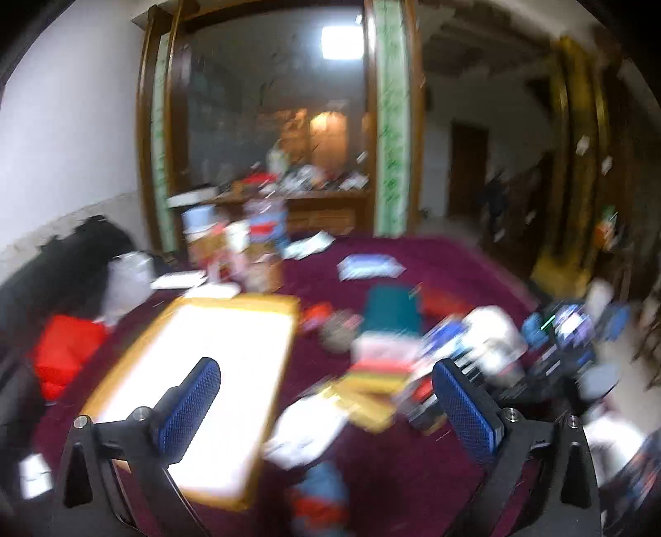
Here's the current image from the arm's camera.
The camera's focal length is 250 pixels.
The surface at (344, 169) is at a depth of 1376 mm.
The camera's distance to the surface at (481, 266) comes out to 631 mm.
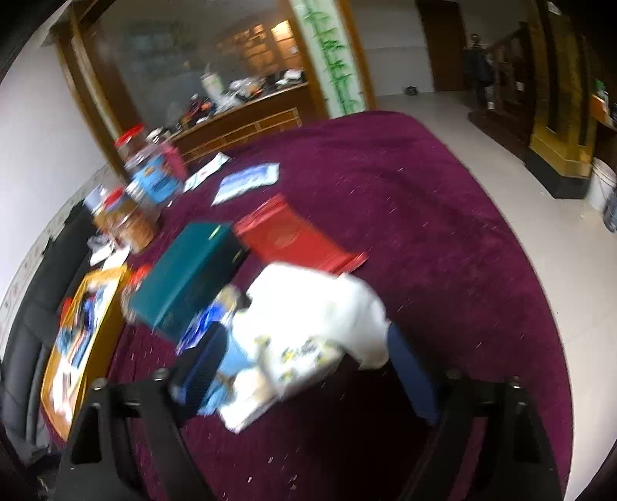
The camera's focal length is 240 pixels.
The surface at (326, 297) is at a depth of 156 mm.
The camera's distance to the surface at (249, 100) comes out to 970 mm.
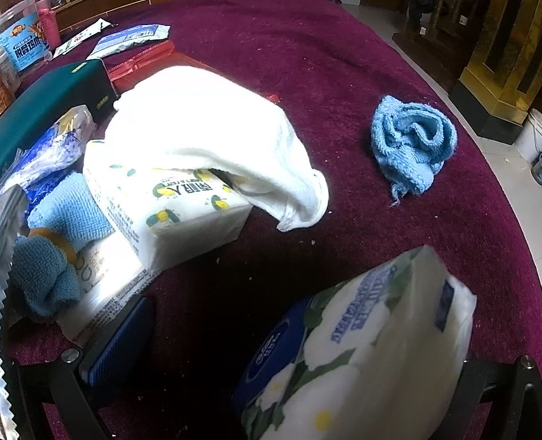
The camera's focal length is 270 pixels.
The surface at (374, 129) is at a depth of 142 mm.
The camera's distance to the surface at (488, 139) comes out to 1398 mm.
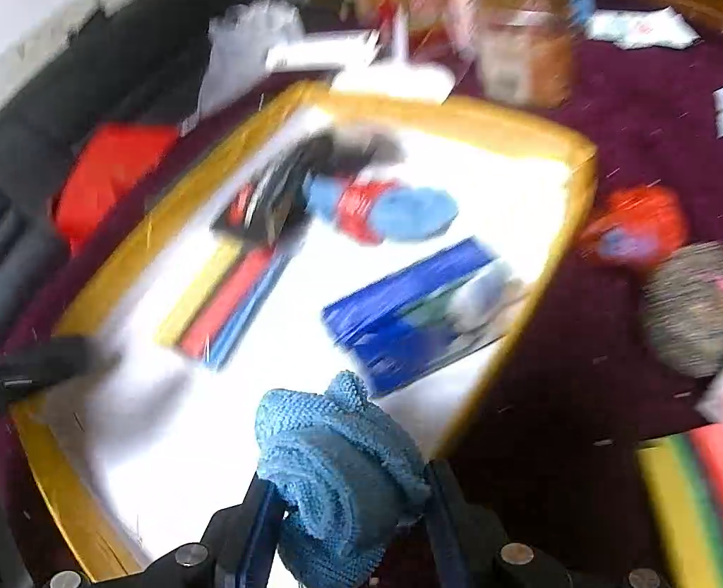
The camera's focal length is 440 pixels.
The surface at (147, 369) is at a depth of 243 mm.
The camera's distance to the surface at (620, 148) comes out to 262 mm.
